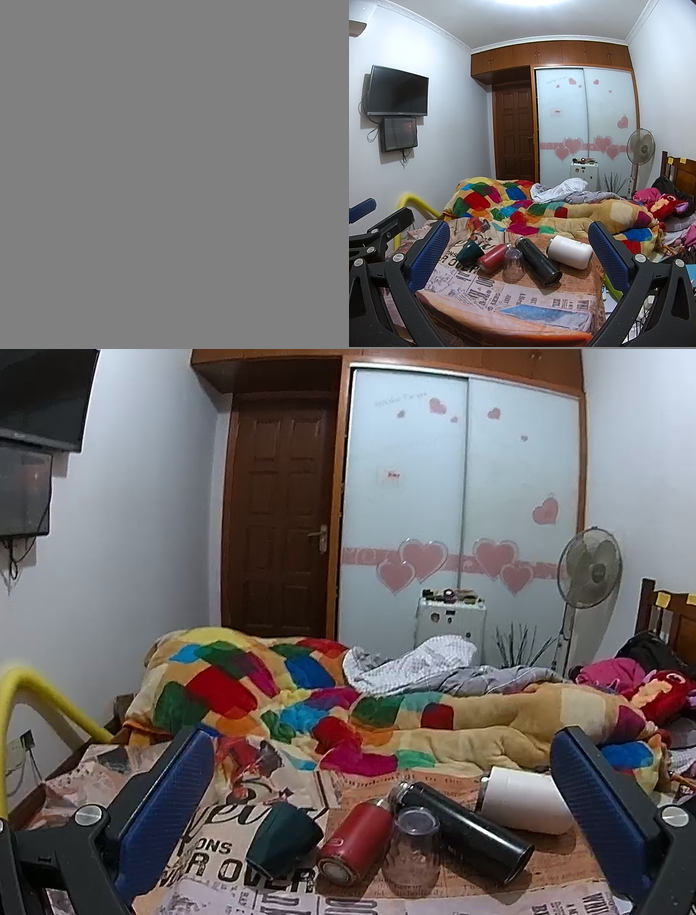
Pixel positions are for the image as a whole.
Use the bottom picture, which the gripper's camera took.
1. What's the distance to the white flask located at column 525, row 800 from the camera position? Use a full sentence.
In this image, the depth of the white flask located at column 525, row 800 is roughly 18.1 in.
2. How far would I have to move to get from the dark green cup located at column 282, row 836 to the red flask located at column 353, row 839 in a straight line? Use a full sentence.
The 3D distance between the dark green cup located at column 282, row 836 and the red flask located at column 353, row 839 comes to 3.3 in.
3. Which one's nearer, the colourful quilt located at column 282, row 698 or the black flask located at column 462, row 830? Use a full sentence.
Looking at the colourful quilt located at column 282, row 698 and the black flask located at column 462, row 830, what sits nearer the lens is the black flask.
4. Work out how far the dark green cup located at column 282, row 836 is from the camera's viewpoint. Use a full sentence.
Seen from the camera, the dark green cup located at column 282, row 836 lies at a depth of 16.8 in.
5. Need depth of the red flask located at column 353, row 839 from the camera. Use a full sentence.
The range from the camera to the red flask located at column 353, row 839 is 16.7 in.
6. camera to point column 477, row 908 distance pls
Use a full sentence.
Point column 477, row 908 has a depth from the camera of 14.4 in.
7. So how far away from us is point column 310, row 428 in this picture? Use a full sentence.
The estimated depth of point column 310, row 428 from the camera is 107.2 in.
